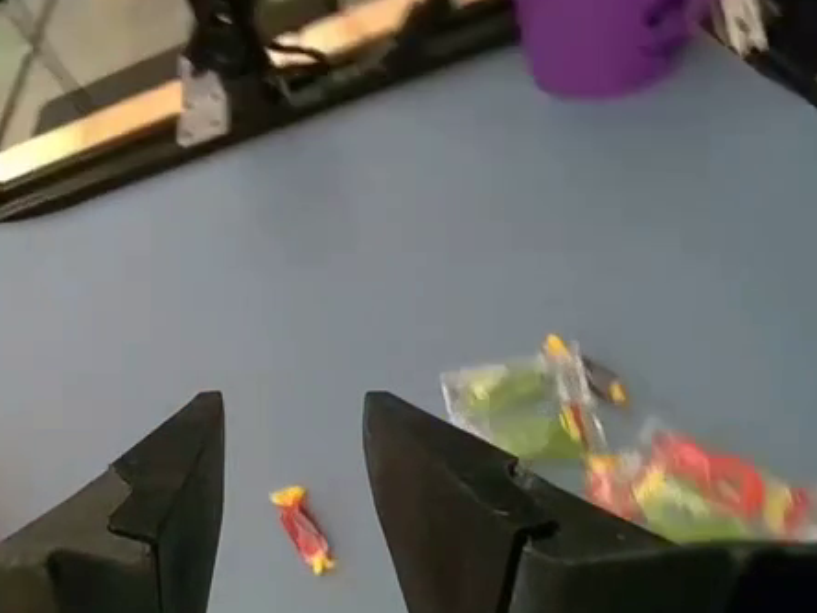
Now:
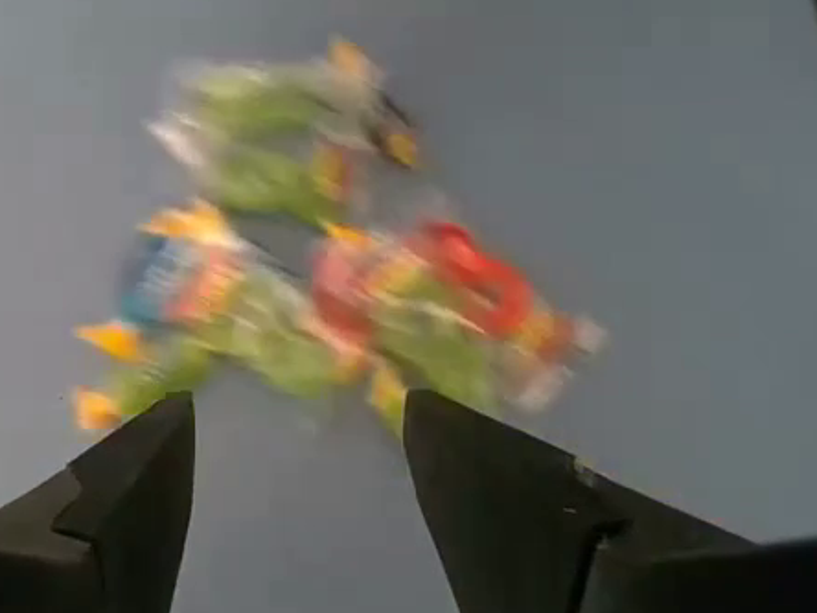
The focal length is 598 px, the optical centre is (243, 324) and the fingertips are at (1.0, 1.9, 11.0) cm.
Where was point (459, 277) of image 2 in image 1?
[700, 475]
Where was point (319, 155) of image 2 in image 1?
[560, 411]
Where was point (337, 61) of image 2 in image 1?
[551, 349]
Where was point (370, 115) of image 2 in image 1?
[586, 377]
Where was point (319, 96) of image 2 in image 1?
[546, 373]
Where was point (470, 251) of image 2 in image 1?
[700, 454]
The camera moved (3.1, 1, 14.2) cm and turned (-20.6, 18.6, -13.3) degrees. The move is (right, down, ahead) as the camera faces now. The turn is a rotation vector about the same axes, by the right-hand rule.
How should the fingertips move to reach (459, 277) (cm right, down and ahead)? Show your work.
Same point in image 1: (700, 475)
Lens distortion: small, but there's too little parallax to triangulate reliably
Depth by eye ≈ 19.6 cm
Right of the camera = (x − centre x) × depth ÷ focal length = (459 − 243) × 19.6 ÷ 598 = 7.1 cm
Down from the camera = (y − centre y) × depth ÷ focal length = (277 − 324) × 19.6 ÷ 598 = -1.5 cm
Offset = (right, down, depth) − fingertips = (7.1, -1.5, 19.6) − (1.0, 1.9, 11.0) = (6.1, -3.4, 8.6) cm
Would closing now pinch that exact spot? no
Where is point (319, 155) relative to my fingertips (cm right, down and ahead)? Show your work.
Same point in image 1: (560, 411)
Lens distortion: small
Without the rotation = (560, 411) rotated by (20.6, -18.6, 13.3) degrees = (339, 238)
Parallax in y = 238 − 155 = 83 px
Pixels from centre = 238 − 324 = -86 px
Depth = (focal length × move down − pixels from centre × move ahead) ÷ parallax = (598 × 1 − (-86) × 14.2) ÷ 83 = (598 − (-1221.2)) ÷ 83 = 1819.2 ÷ 83 = 21.9 cm
Right of the camera = (x − centre x) × depth ÷ focal length = (319 − 243) × 21.9 ÷ 598 = 2.8 cm
Down from the camera = (y − centre y) × depth ÷ focal length = (155 − 324) × 21.9 ÷ 598 = -6.2 cm
Offset = (right, down, depth) − fingertips = (2.8, -6.2, 21.9) − (1.0, 1.9, 11.0) = (1.8, -8.1, 10.9) cm
Would closing now pinch that exact spot? no
